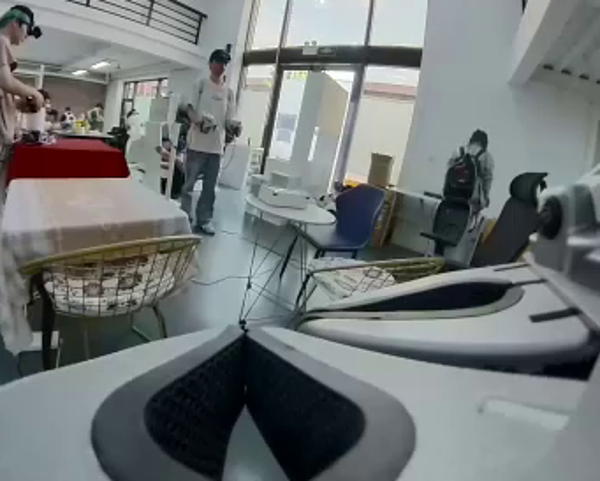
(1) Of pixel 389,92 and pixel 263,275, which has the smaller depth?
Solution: Pixel 263,275
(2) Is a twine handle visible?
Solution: No
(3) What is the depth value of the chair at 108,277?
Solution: Approx. 0.74 m
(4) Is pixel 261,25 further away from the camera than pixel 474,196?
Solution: Yes
